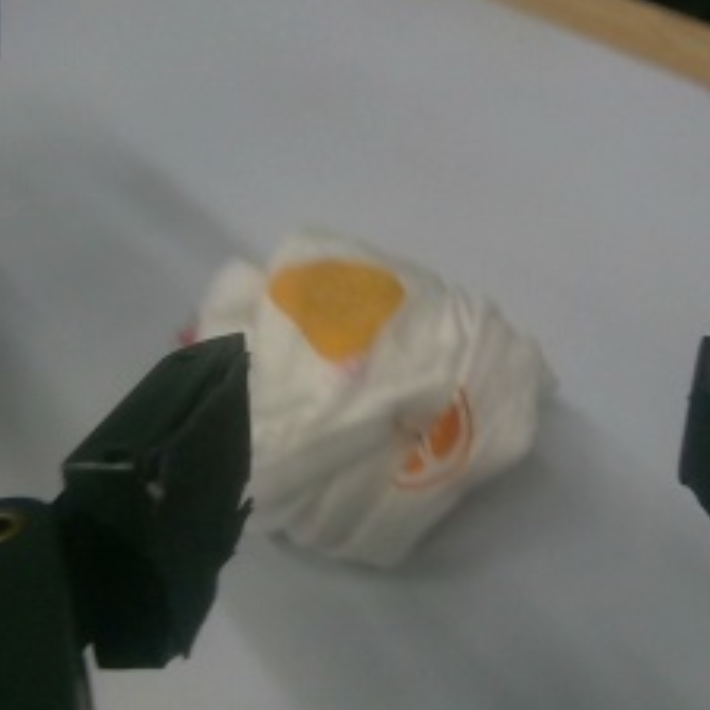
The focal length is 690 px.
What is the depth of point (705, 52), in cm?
39.3
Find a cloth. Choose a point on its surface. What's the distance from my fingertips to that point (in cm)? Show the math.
Where the fingertips would meet: pixel (453, 385), depth ≈ 11.2 cm
Cloth: pixel (400, 381), depth ≈ 15.3 cm
Ahead = object depth - fingertip depth = 15.3 - 11.2 = 4.1 cm
Right of the fingertips ≈ -0.8 cm
Down from the fingertips ≈ 0.2 cm
Distance = sqrt(ahead^2 + right^2 + down^2) = sqrt(4.1^2 + (-0.8)^2 + 0.2^2) = 4.2 cm
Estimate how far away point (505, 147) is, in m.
0.303
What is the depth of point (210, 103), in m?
0.333
